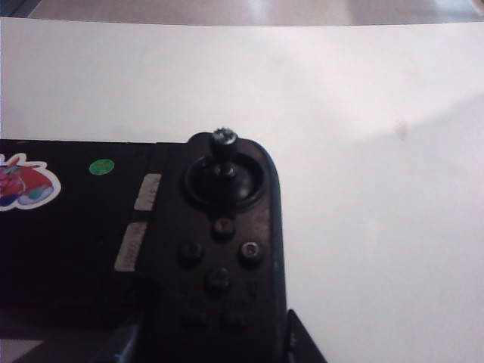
the cartoon sticker at (29, 185) L-R distance from jaws (centimeters; positive means left) ... +8.1
the cartoon sticker at (29, 185) approach depth from fingertips (centimeters) ... 5.5
the cartoon sticker at (29, 185) up/down from approach axis (gripper frame) (centimeters; count up as positive) ... +0.6
